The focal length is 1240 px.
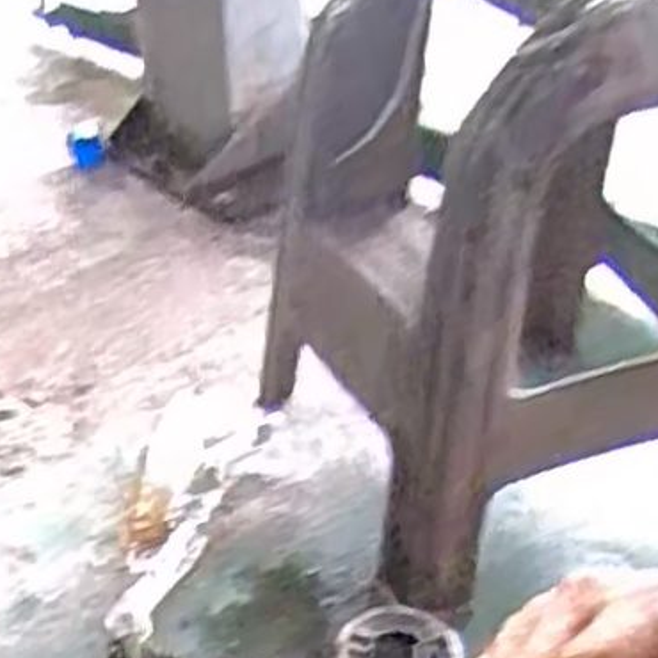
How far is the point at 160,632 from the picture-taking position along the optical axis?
49.28 inches

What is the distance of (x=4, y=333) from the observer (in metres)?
1.766

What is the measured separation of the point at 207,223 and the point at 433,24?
0.733 meters

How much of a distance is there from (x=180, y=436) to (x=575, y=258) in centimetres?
60.7

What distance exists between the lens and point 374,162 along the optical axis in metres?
1.531

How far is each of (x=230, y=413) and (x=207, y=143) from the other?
0.768 meters

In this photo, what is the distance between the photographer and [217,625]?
1289 millimetres

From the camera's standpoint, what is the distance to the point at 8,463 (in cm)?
150.8

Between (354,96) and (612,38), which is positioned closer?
(612,38)

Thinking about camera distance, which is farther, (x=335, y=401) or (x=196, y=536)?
(x=335, y=401)

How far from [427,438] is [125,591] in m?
0.364

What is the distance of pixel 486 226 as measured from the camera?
1.182m

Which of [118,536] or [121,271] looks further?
[121,271]

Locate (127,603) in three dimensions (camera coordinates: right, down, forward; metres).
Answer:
(-0.213, 0.290, 1.277)

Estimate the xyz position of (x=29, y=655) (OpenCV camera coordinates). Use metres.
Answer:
(-0.310, 0.337, 1.234)

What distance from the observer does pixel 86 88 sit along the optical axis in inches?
104.28

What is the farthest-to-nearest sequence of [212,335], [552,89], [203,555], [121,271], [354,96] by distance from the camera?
1. [121,271]
2. [212,335]
3. [354,96]
4. [203,555]
5. [552,89]

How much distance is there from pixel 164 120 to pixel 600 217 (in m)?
0.843

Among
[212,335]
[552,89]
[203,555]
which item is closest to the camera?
[552,89]

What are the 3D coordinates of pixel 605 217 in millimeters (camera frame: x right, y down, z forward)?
(369, -146, 1733)

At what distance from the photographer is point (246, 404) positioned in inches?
63.19

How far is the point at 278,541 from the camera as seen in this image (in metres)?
1.403

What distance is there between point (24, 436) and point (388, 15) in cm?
66.8
